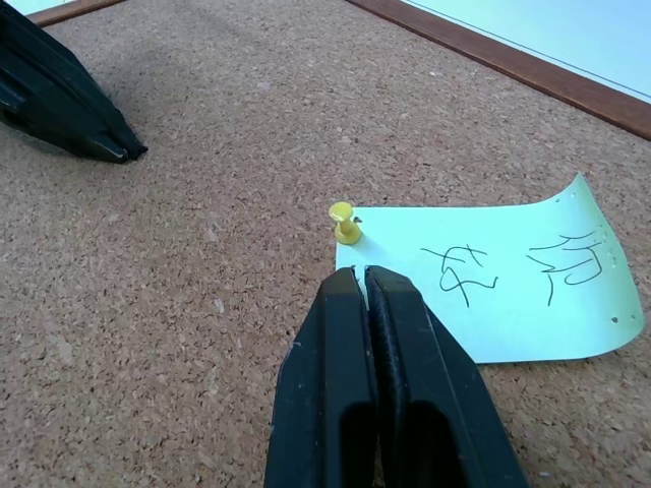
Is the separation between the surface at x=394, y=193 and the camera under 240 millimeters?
yes

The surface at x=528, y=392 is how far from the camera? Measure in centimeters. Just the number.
9.0

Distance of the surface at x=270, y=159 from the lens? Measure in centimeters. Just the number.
14.4

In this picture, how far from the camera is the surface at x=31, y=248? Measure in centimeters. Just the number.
12.6

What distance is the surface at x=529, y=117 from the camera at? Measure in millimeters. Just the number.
150

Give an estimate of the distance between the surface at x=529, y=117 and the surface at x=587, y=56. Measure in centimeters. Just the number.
6.7

